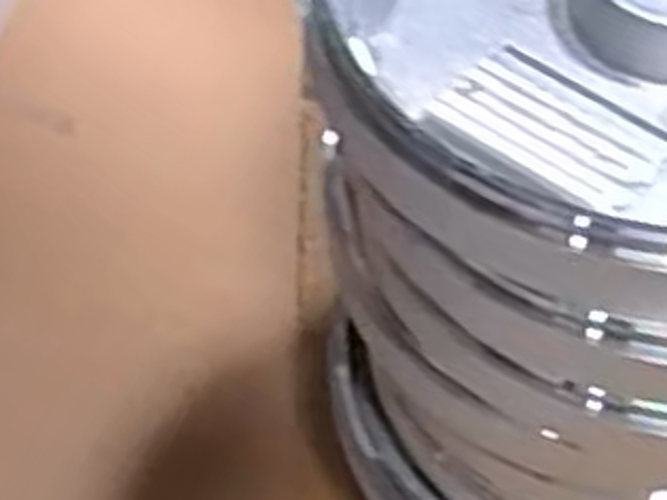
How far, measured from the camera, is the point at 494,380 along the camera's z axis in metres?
0.240

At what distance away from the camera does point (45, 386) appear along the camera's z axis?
444mm

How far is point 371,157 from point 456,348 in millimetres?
44

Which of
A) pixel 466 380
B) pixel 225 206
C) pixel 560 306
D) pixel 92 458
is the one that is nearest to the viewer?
pixel 560 306

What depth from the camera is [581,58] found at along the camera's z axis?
235 mm

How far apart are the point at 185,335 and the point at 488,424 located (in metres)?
0.208

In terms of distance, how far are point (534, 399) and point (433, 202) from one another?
1.80 inches

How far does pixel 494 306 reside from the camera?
0.725 ft

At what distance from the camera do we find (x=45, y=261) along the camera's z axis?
18.63 inches

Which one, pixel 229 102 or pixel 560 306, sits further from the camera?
pixel 229 102

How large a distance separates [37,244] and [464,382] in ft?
0.864

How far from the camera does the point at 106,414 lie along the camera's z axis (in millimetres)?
434

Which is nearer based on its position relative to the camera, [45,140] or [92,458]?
[92,458]

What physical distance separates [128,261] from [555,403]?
0.263 meters

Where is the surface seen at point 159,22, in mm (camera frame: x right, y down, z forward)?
(-69, -91, 538)

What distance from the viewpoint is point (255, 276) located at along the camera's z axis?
0.458 metres

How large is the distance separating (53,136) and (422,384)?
0.276 m

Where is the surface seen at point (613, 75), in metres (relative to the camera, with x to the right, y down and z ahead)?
(0.050, -0.031, 0.232)

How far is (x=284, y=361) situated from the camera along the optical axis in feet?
1.425

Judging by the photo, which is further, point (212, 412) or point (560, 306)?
point (212, 412)

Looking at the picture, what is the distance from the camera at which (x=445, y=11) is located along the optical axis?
24.5 cm

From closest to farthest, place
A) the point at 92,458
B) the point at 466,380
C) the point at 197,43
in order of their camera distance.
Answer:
the point at 466,380, the point at 92,458, the point at 197,43

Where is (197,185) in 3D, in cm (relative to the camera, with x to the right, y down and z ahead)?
(-4.8, -2.3, 48.4)
